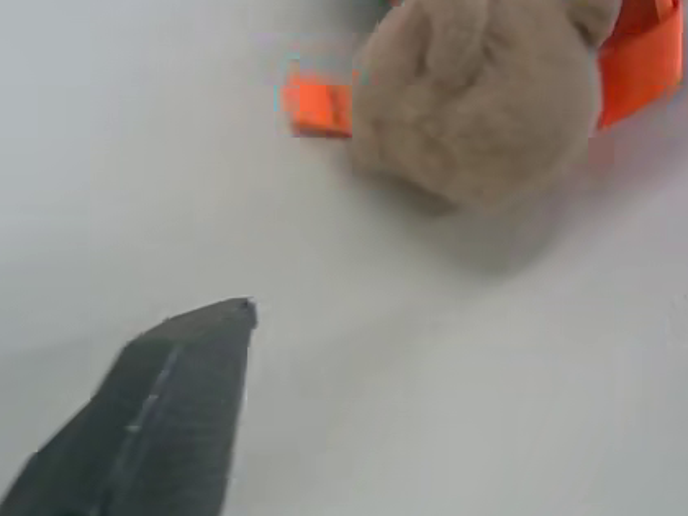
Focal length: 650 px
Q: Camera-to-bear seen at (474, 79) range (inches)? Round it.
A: 7 inches.
